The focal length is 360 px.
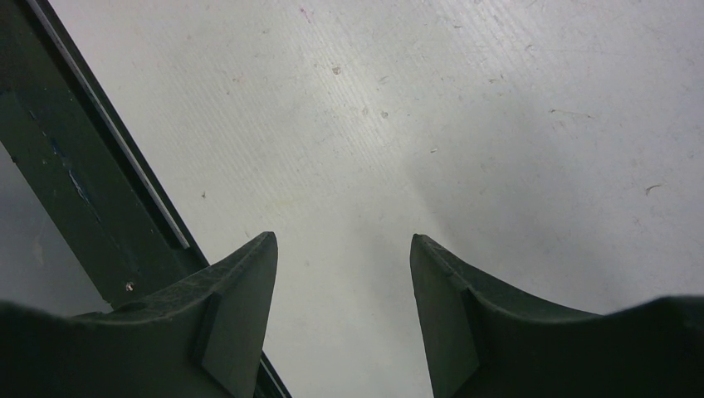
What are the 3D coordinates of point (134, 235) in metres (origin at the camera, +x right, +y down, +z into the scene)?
(-0.209, 0.036, 0.349)

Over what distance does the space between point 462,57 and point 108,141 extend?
1.036 ft

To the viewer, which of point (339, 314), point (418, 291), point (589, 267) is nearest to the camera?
point (418, 291)

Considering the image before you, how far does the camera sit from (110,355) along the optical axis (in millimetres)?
49

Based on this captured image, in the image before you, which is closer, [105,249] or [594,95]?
[594,95]

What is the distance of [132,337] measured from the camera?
0.05m

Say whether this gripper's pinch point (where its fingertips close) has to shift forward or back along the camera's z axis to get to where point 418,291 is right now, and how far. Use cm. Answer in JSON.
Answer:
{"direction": "back", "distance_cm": 2.1}

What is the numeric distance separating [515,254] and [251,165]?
19.8cm

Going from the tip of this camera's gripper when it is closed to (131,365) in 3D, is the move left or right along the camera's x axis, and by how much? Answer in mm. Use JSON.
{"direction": "left", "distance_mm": 29}

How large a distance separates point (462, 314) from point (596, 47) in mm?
177

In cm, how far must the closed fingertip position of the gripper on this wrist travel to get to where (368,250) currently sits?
11.5

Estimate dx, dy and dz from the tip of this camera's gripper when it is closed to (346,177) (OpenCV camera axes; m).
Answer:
(0.001, -0.033, 0.103)

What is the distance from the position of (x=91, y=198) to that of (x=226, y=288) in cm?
35.0

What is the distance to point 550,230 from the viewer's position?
0.21m

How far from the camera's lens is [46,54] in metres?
0.33

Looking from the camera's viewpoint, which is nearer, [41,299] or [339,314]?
[339,314]

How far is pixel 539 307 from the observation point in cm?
7.4

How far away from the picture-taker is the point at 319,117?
0.815 ft

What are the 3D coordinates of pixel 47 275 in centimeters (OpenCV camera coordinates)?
(-35.8, 9.2, 42.2)

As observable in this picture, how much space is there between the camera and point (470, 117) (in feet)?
0.70

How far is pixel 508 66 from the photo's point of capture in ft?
0.65

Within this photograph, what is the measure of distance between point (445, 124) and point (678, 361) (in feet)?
0.65

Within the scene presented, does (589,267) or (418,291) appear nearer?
(418,291)

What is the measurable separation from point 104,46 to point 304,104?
193 mm

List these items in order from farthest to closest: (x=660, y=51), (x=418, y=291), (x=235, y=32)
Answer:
1. (x=235, y=32)
2. (x=660, y=51)
3. (x=418, y=291)

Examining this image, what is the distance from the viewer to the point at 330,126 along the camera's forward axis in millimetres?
247

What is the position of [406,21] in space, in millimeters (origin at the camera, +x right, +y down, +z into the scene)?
(34, -105, 213)
